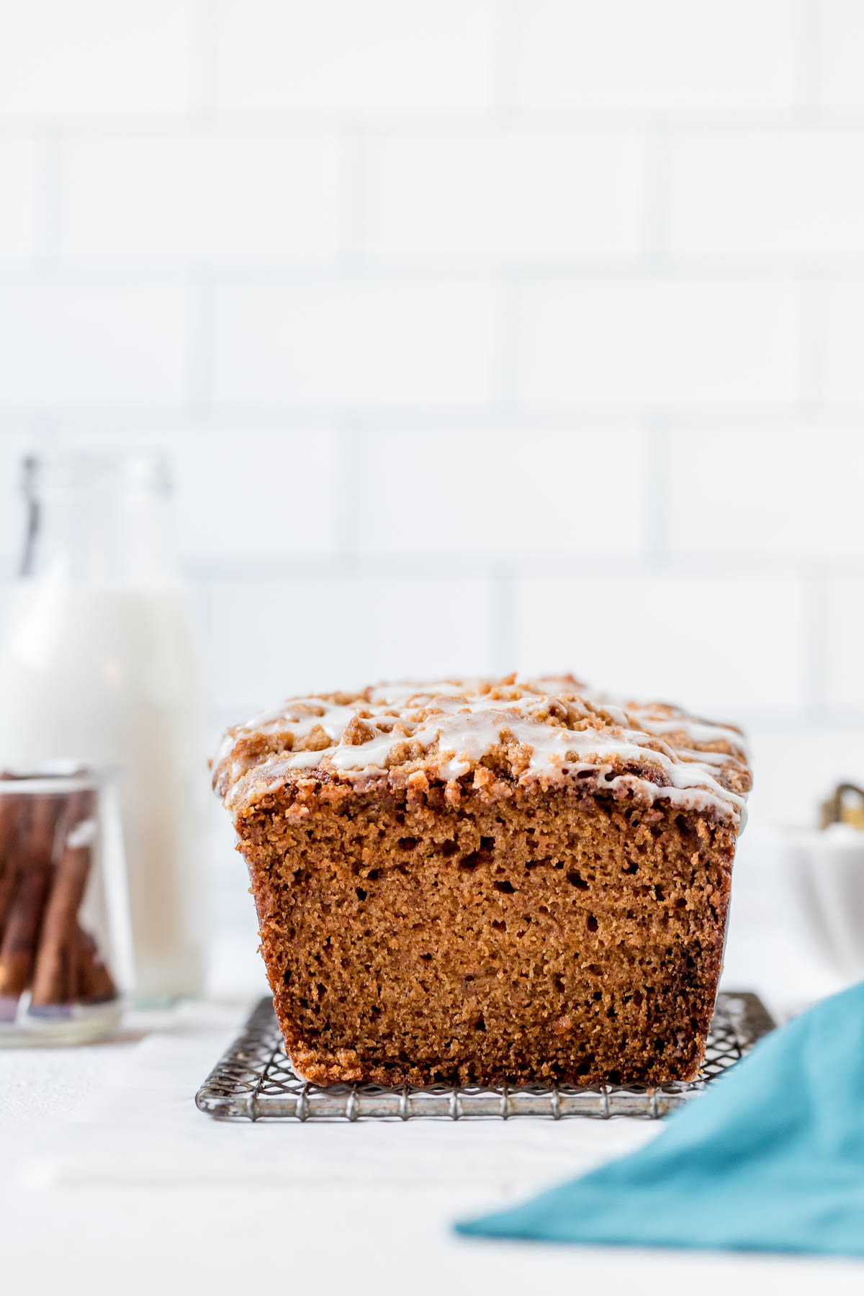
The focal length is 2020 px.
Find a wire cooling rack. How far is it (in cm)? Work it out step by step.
Location: (297, 1098)
Edge pixels: (196, 1094), (771, 1028)
Apparent size = √((771 − 196)² + (1094 − 1028)²) = 579 px
True size ≈ 12.5 cm
Distance = focal length × true size / apparent size = 2020 × 12.5 / 579 = 43.6 cm
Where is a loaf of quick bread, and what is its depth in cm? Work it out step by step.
Location: (489, 879)
Edge pixels: (241, 852), (727, 906)
Apparent size = √((727 − 241)² + (906 − 852)²) = 489 px
True size ≈ 10.8 cm
Distance = focal length × true size / apparent size = 2020 × 10.8 / 489 = 44.6 cm
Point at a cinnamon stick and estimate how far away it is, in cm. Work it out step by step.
Location: (64, 906)
Edge pixels: (45, 1004), (84, 792)
Apparent size = √((84 − 45)² + (1004 − 792)²) = 216 px
True size ≈ 5.4 cm
Distance = focal length × true size / apparent size = 2020 × 5.4 / 216 = 50.5 cm
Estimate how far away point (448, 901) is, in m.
0.446
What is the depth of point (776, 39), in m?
0.701
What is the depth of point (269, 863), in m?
0.445
